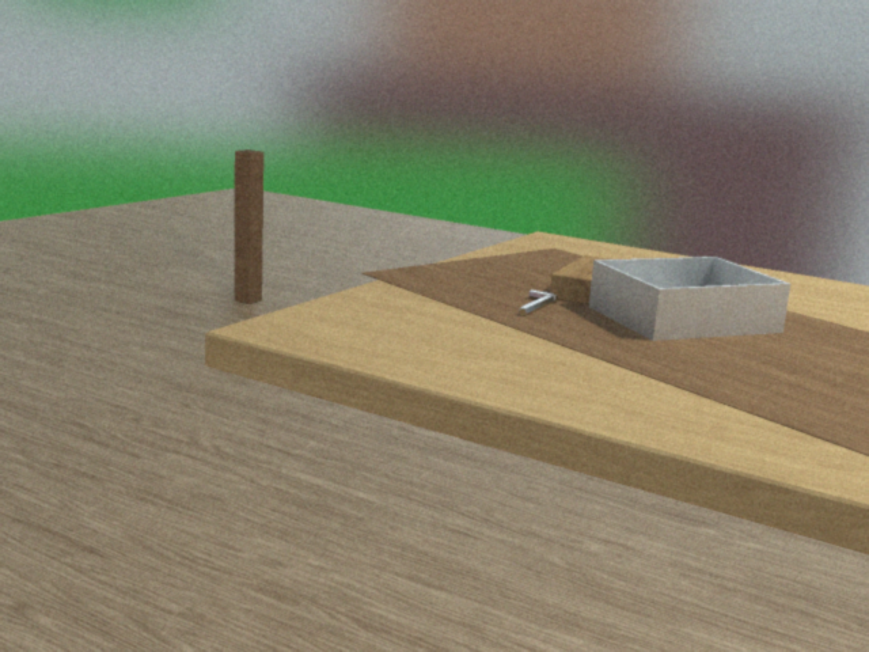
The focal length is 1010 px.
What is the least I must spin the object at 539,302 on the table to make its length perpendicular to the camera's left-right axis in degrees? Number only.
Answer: 30
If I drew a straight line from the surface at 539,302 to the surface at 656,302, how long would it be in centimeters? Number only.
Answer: 11.7
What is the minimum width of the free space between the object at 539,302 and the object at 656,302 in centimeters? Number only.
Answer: 2.9
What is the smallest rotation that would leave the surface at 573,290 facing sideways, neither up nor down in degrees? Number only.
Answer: 0
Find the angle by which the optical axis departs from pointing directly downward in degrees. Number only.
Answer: 74
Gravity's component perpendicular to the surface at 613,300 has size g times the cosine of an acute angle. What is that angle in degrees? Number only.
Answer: 90
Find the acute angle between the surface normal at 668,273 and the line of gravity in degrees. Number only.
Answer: 90
